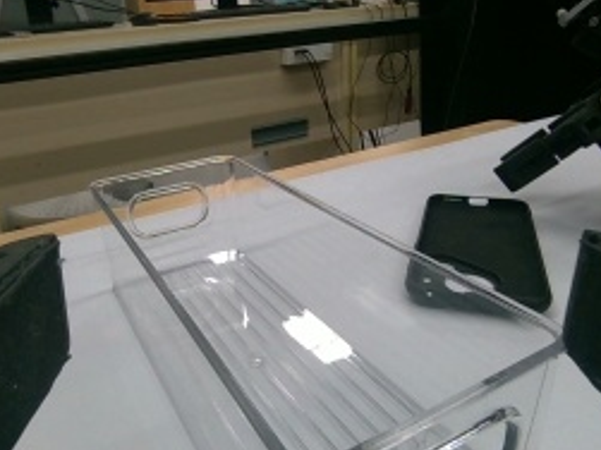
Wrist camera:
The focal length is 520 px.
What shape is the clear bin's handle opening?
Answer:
A rounded, elongated oval
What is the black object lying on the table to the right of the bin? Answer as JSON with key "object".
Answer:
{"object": "phone case"}
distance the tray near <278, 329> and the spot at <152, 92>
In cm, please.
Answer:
About 128.3 cm
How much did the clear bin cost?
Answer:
The photo doesn't show what it cost, so I can't tell.
